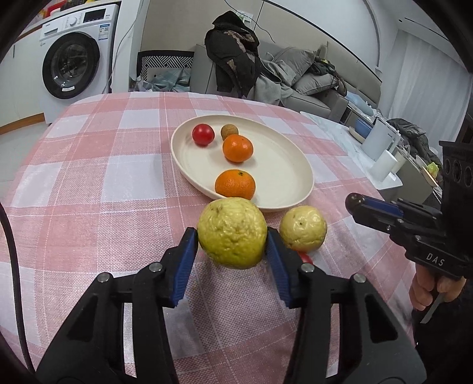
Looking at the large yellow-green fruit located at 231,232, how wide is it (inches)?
Approximately 1.8 inches
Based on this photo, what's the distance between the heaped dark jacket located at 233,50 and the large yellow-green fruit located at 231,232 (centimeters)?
Approximately 104.5 centimeters
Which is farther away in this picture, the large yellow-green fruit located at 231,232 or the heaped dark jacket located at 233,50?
The heaped dark jacket
